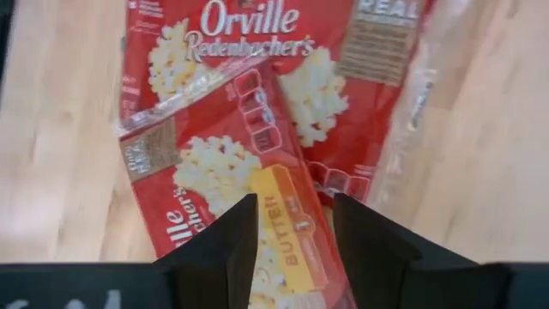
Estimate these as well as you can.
In this image, the depth of the bag located at <214, 163> is roughly 14.2 cm.
In camera coordinates, point <285, 78> has a depth of 13.5 cm.
The camera depth at point <506, 60> is 11.9 cm.
Looking through the camera, point <214, 207> is about 14.3 cm away.
The distance from the camera to point <180, 178> comes out to 14.9 cm.
Measured from the camera, point <144, 95> is 16.0 cm away.
In this photo, of point <448, 56> and point <85, 256>, the one closer to the camera is point <448, 56>.
